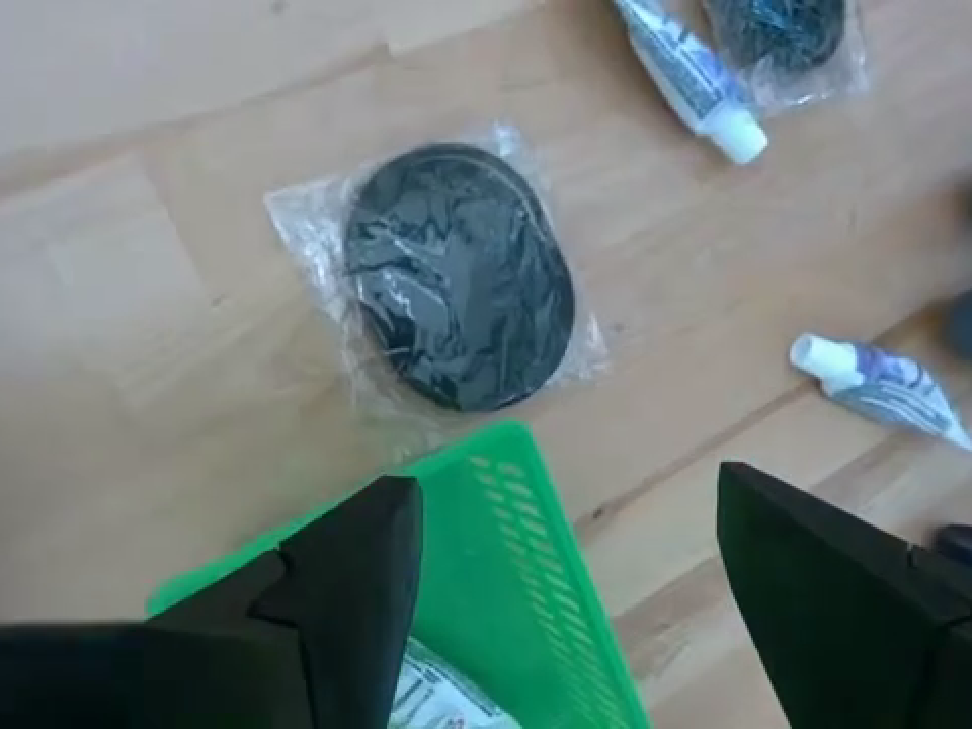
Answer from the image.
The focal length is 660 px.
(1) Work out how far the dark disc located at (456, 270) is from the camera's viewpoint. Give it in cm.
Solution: 23.7 cm
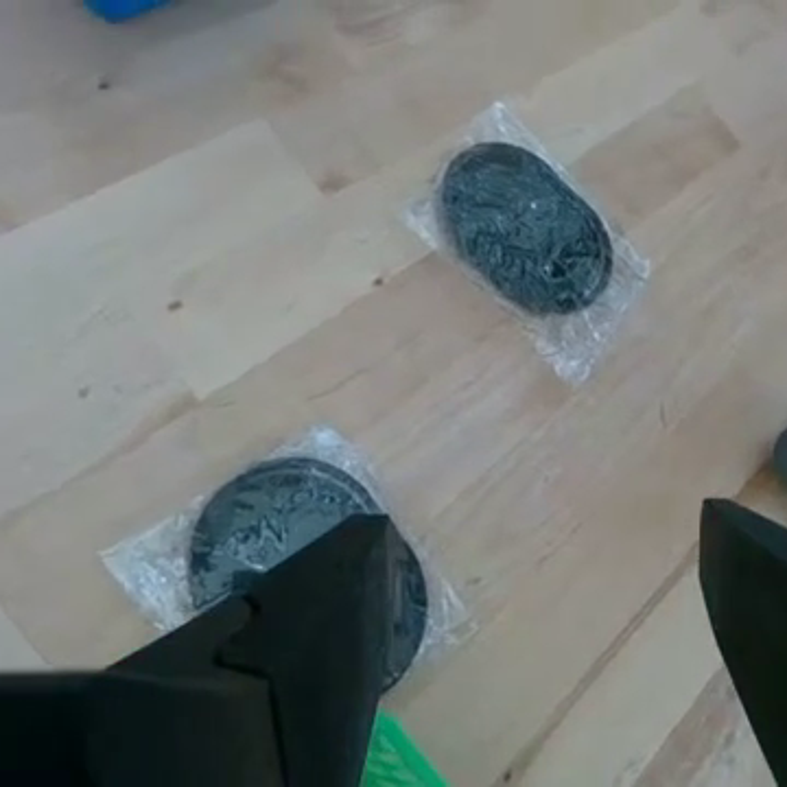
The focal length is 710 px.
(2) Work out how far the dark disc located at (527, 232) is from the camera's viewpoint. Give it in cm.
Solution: 35.0 cm
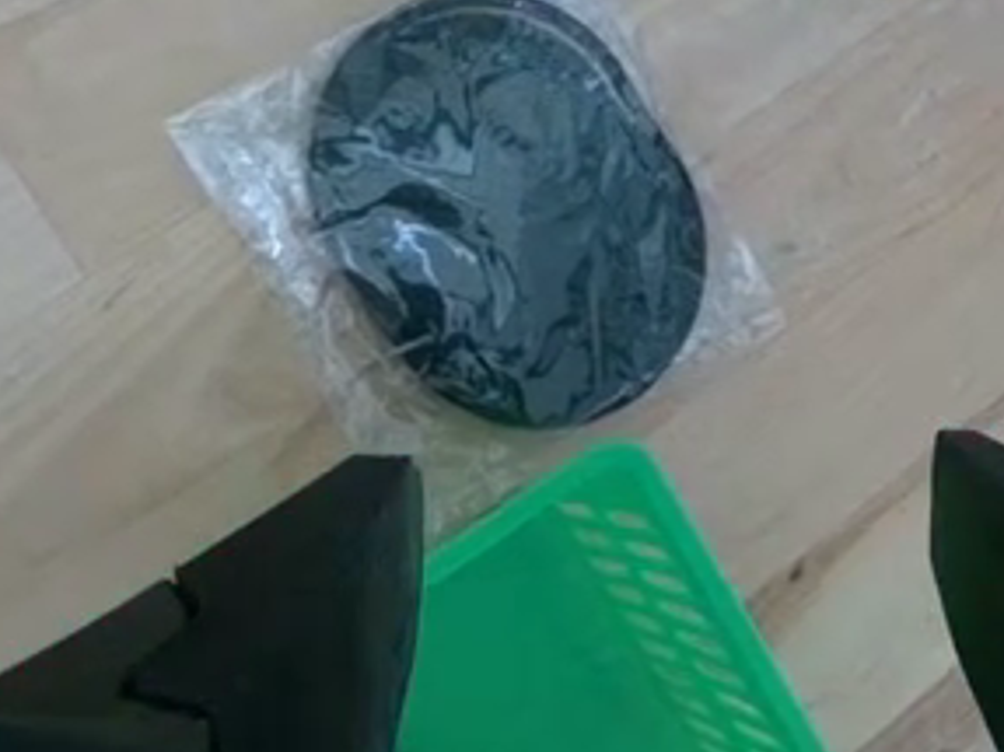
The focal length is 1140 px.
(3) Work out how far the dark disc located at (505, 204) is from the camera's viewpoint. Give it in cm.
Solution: 24.4 cm
